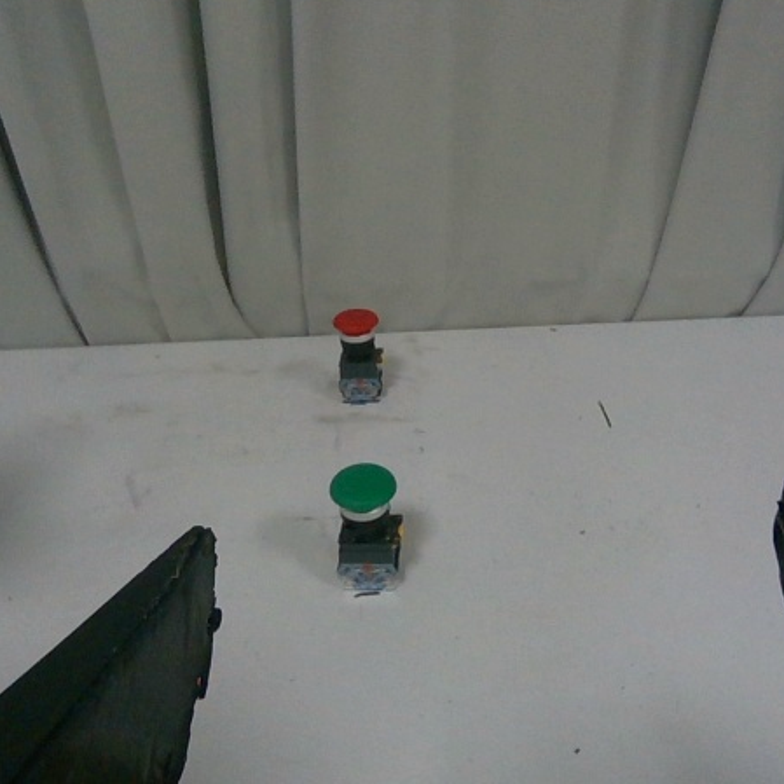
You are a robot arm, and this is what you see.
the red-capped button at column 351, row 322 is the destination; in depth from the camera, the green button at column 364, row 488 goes farther
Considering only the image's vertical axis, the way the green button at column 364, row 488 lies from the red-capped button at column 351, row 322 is down.
